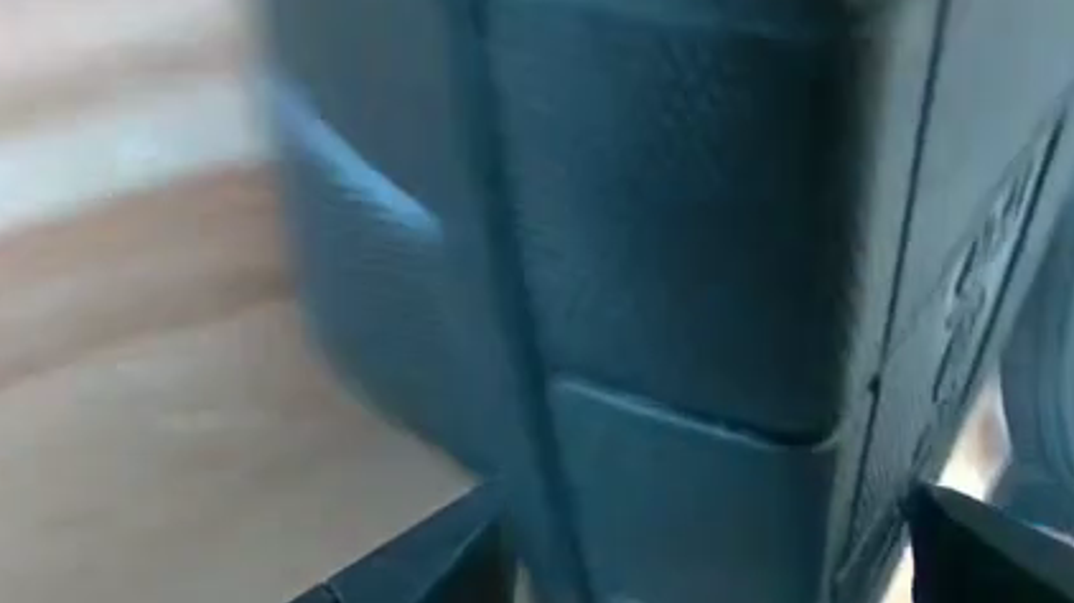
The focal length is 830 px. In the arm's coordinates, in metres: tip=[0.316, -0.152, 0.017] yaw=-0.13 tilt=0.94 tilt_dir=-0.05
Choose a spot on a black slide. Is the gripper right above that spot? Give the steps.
Black slide: at (683, 143)
Going straight down, the gripper lands at: (729, 525)
Gap right in the image ≈ -0.041 m
Gap up in the image ≈ 0.049 m
Image right, in the arm's axes = (cos(yaw), sin(yaw)) = (cos(-0.13), sin(-0.13)) = (0.992, -0.130)
Image up, in the arm's axes = (-sin(yaw), cos(yaw)) = (0.130, 0.992)
Move = gap right × image right + gap up × image up = -0.041 × (0.992, -0.130) + 0.049 × (0.130, 0.992) = (-0.034, 0.054) m
Target = tip + move = (0.316, -0.152) + (-0.034, 0.054) = (0.282, -0.098) m
Distance to move = √((-0.034)² + 0.054²) = 0.064 m
Lined up (within 0.02 m)? 0.064 ≥ 0.02, so no
